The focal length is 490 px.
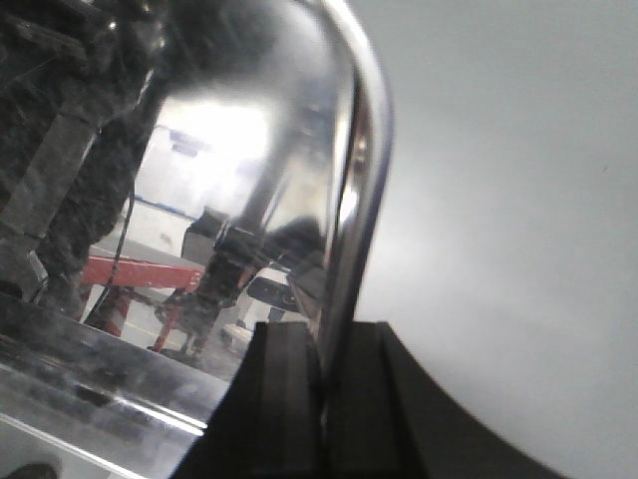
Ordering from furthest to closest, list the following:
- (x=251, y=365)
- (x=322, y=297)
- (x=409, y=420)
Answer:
(x=322, y=297) → (x=251, y=365) → (x=409, y=420)

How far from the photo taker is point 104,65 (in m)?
0.224

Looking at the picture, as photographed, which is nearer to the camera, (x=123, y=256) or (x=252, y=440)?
(x=252, y=440)

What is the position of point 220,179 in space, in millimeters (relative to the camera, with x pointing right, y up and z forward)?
(-44, 20, 224)

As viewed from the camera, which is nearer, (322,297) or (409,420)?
(409,420)

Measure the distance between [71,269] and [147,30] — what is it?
4.54 inches

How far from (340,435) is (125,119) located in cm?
19.2

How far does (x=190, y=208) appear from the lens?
0.734ft

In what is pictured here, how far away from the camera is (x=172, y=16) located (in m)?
0.214

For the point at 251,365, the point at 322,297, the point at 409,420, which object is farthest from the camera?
the point at 322,297

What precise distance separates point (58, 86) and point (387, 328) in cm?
20.0

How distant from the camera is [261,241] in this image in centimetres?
21.9

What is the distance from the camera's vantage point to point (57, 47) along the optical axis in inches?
8.93

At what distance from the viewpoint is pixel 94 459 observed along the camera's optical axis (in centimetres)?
19.9

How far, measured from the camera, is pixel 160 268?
0.219 metres

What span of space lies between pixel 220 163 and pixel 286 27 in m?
0.066

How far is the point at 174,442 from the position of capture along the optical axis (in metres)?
0.205

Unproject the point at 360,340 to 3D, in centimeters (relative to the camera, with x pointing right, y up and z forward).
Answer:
(0.9, -2.4, 10.3)

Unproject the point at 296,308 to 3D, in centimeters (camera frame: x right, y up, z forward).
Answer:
(-0.9, -3.6, 20.5)

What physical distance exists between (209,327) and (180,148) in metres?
0.081

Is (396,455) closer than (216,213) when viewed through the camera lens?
Yes

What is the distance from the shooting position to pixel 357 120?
0.205 m
